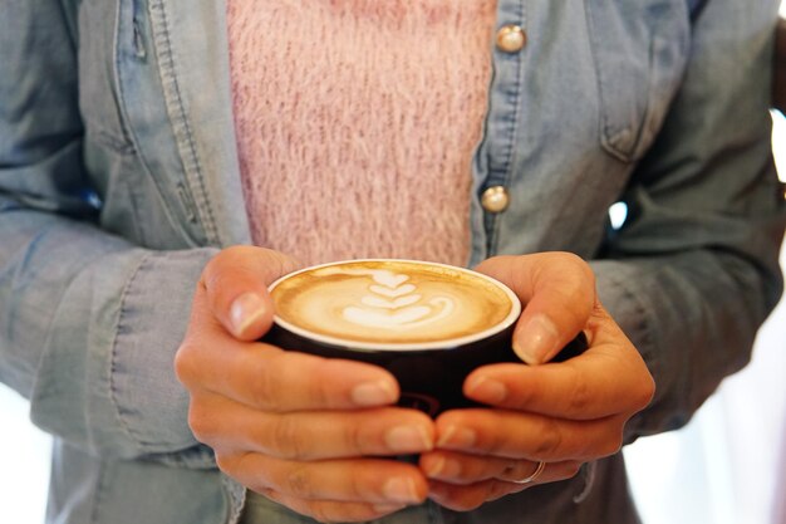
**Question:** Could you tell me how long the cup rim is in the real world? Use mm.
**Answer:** 95

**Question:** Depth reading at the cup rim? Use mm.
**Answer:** 495

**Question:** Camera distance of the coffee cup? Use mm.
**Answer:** 527

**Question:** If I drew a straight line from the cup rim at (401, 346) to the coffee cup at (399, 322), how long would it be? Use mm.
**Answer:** 33

